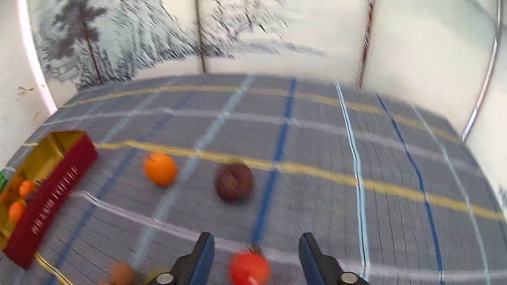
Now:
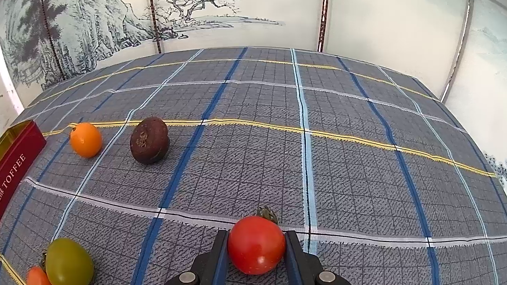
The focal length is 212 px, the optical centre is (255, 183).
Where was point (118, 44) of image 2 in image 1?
[161, 55]
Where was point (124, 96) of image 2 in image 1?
[185, 121]
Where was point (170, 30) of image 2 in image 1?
[216, 48]
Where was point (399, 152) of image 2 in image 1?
[427, 200]
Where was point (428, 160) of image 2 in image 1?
[449, 206]
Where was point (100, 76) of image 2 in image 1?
[146, 89]
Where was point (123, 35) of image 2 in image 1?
[167, 47]
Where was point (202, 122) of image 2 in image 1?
[274, 164]
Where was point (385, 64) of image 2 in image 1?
[417, 99]
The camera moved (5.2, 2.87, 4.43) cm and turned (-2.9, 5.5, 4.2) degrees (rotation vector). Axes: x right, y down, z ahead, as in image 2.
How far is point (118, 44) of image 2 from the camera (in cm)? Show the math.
Same point in image 1: (161, 55)
Lens distortion: too large to triangulate
Estimated depth ~ 48.3 cm
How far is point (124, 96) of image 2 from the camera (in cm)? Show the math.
Same point in image 1: (185, 121)
Lens distortion: too large to triangulate
Estimated depth ~ 27.3 cm
